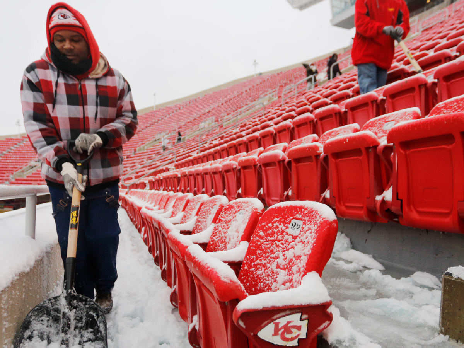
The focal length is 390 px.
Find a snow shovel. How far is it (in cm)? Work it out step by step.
Pixel: (408, 55)
Opposite edges: (396, 35), (420, 72)
Size in pixels = √((420 − 396)² + (72 − 35)²) = 44 px
Real size ≈ 43.4 cm
Distance from the camera = focal length × real size ÷ size in pixels = 390 × 43.4 ÷ 44 = 384.7 cm
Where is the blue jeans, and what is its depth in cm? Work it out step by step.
Pixel: (91, 237)
Opposite edges: (84, 193), (99, 292)
Size in pixels = √((99 − 84)² + (292 − 193)²) = 100 px
Real size ≈ 56.0 cm
Distance from the camera = focal length × real size ÷ size in pixels = 390 × 56.0 ÷ 100 = 218.4 cm
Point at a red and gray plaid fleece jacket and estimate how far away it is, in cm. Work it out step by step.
Pixel: (77, 118)
Opposite edges: (23, 77), (122, 151)
Size in pixels = √((122 − 23)² + (151 − 77)²) = 124 px
Real size ≈ 68.0 cm
Distance from the camera = focal length × real size ÷ size in pixels = 390 × 68.0 ÷ 124 = 213.9 cm
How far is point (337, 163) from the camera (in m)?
2.248
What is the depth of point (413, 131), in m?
1.747
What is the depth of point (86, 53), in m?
2.171
